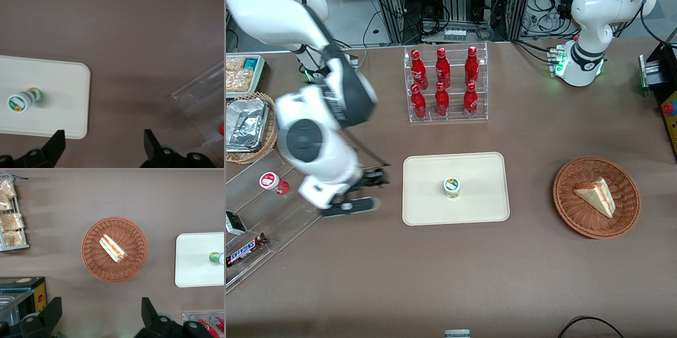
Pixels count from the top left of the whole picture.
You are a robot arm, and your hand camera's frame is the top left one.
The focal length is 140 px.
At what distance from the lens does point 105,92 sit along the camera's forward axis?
1.469ft

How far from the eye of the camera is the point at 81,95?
447 mm

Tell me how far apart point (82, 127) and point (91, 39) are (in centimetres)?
30.0

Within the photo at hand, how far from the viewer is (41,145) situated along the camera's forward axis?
1.605 feet

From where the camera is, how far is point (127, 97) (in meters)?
0.453

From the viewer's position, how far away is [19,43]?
409mm

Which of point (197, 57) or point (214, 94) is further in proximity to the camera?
point (214, 94)

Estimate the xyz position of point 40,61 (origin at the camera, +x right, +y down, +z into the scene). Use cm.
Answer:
(-22.9, -7.3, 42.1)

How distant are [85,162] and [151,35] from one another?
51.0cm

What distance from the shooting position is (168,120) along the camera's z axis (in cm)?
47.3

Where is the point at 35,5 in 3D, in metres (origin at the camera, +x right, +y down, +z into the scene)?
(-0.226, -0.228, 0.387)

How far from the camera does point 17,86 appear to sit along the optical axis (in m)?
0.438

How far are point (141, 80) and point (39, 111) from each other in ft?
1.188

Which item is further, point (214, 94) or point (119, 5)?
point (214, 94)

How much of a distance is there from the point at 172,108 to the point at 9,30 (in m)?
0.574

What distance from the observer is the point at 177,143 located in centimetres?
49.4

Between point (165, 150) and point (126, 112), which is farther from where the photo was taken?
point (126, 112)
